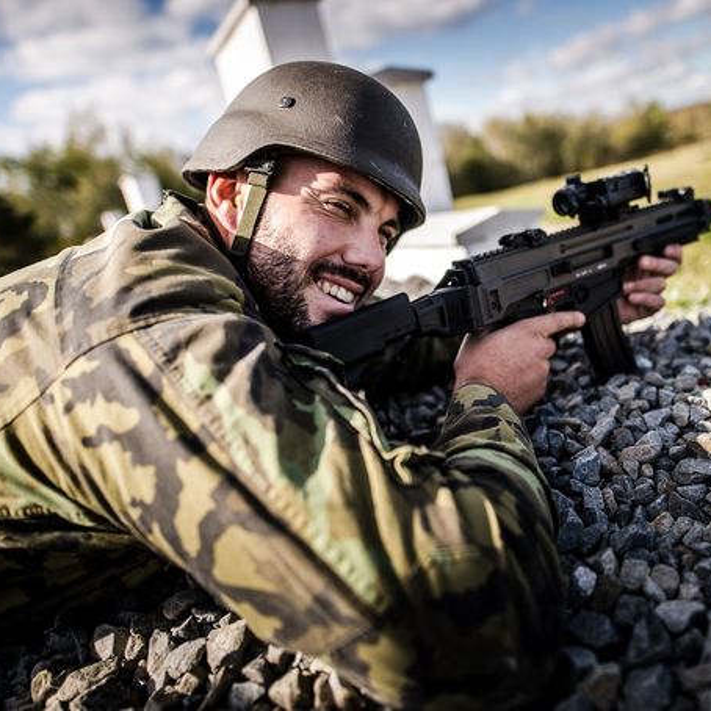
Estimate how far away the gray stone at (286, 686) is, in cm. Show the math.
Edges: (267, 691), (311, 691)
Real span ~ 5.3 cm
Span in the image = 311 - 267 = 44 px
Focal length ~ 640 px
Distance from the camera = focal length * real span / span in the image = 640 * 5.3 / 44 = 77.1 cm
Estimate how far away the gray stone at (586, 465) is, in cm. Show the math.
Edges: (587, 446), (587, 485)
Real span ~ 6.2 cm
Span in the image = 485 - 446 = 39 px
Distance from the camera = focal length * real span / span in the image = 640 * 6.2 / 39 = 101.7 cm
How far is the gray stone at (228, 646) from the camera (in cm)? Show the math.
Edges: (229, 623), (229, 666)
Real span ~ 5.8 cm
Span in the image = 666 - 623 = 43 px
Distance from the camera = focal length * real span / span in the image = 640 * 5.8 / 43 = 86.3 cm
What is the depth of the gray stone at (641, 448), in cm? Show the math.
Edges: (621, 461), (659, 433)
Real span ~ 7.8 cm
Span in the image = sqrt((659 - 621)**2 + (461 - 433)**2) = 47 px
Distance from the camera = focal length * real span / span in the image = 640 * 7.8 / 47 = 106.2 cm
